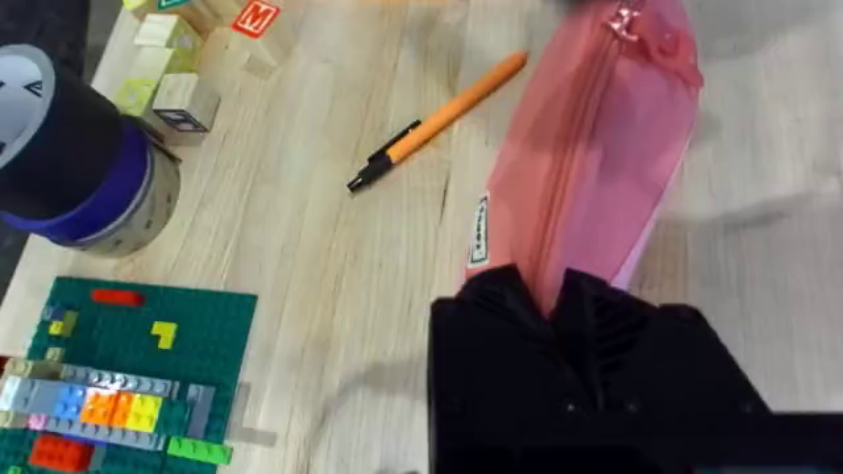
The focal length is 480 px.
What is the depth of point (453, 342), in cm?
13.8
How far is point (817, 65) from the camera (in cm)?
27.4
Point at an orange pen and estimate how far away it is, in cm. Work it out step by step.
Location: (441, 116)
Edges: (348, 188), (526, 51)
Size in pixels = sqrt((526 - 348)^2 + (188 - 51)^2) = 225 px
Actual size: about 14.5 cm
Distance = focal length * actual size / size in pixels = 480 * 14.5 / 225 = 30.9 cm
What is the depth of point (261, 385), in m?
0.283
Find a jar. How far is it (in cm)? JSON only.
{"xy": [66, 163], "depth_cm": 27.3}
